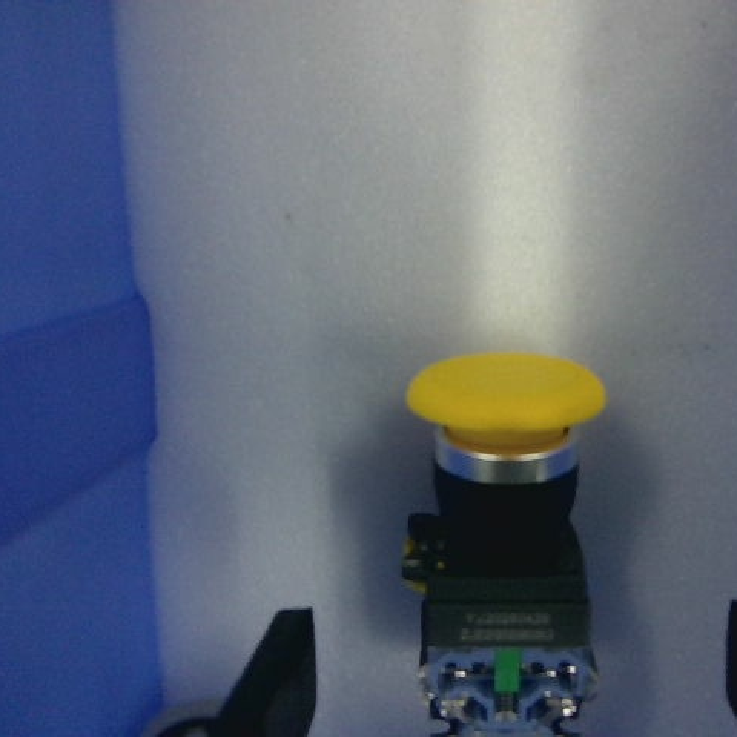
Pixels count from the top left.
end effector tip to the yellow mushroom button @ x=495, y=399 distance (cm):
5
